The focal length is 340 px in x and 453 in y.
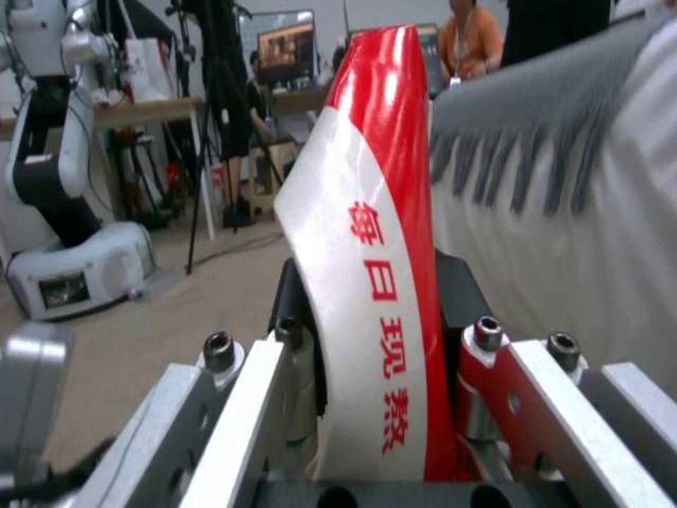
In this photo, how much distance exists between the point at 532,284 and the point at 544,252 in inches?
1.76

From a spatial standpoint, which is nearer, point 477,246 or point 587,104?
point 587,104

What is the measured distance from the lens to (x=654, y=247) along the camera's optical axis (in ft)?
1.034

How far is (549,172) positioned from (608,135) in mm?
75

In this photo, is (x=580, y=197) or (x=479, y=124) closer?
(x=580, y=197)

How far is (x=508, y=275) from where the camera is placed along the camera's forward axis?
51.9 cm

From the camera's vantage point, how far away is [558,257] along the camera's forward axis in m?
0.424

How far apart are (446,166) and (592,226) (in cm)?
31.8

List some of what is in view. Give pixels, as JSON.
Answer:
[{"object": "flattened red-and-white cup", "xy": [381, 282]}]

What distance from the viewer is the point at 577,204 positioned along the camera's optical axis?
1.280ft

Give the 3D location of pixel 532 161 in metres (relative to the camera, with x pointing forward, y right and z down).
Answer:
(0.455, 0.260, -0.093)

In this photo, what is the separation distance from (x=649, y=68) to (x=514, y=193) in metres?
0.179

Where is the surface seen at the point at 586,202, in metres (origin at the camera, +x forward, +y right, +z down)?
(0.383, 0.280, -0.044)

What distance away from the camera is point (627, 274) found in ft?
1.120

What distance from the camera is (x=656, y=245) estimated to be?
12.37 inches

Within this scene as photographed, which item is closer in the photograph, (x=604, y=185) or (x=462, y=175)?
(x=604, y=185)

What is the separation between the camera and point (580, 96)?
39.2 centimetres

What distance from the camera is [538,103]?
453 mm
